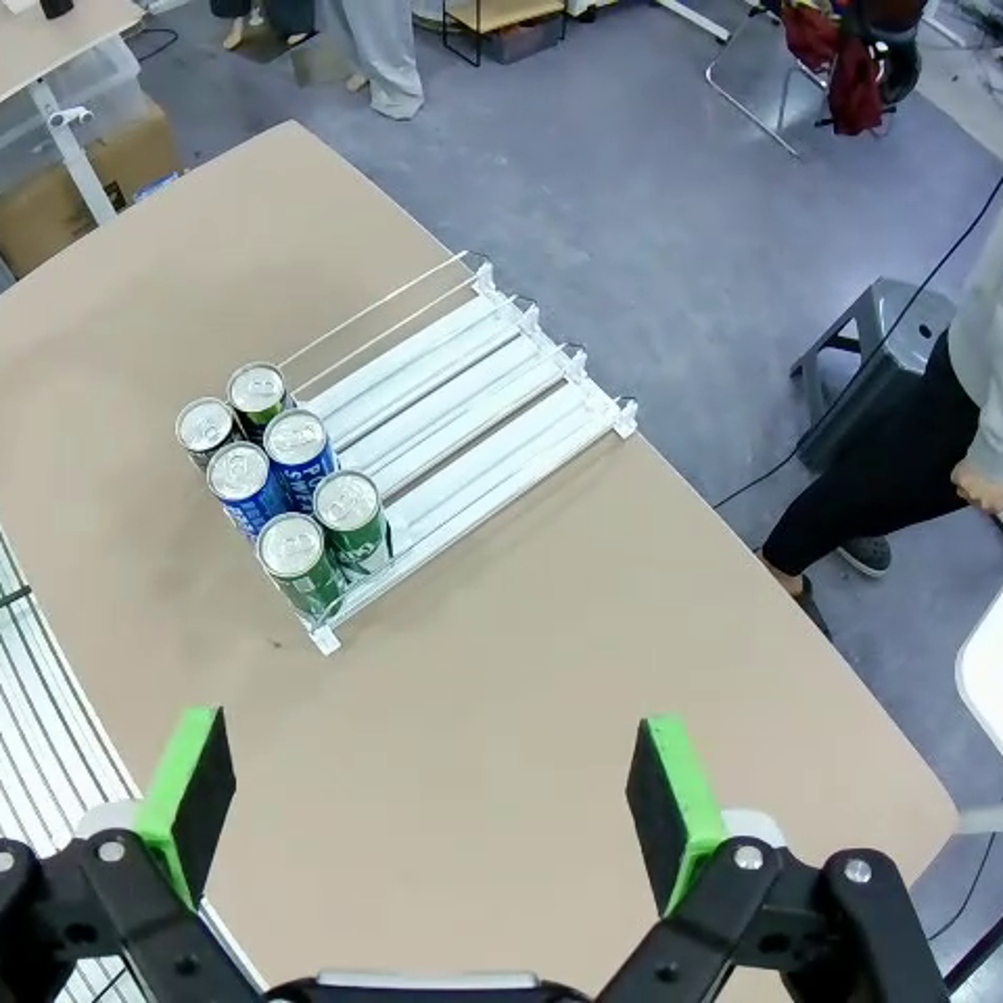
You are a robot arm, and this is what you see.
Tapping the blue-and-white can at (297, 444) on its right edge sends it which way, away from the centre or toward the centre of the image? away from the centre
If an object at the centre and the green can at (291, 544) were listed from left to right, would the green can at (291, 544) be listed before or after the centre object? before
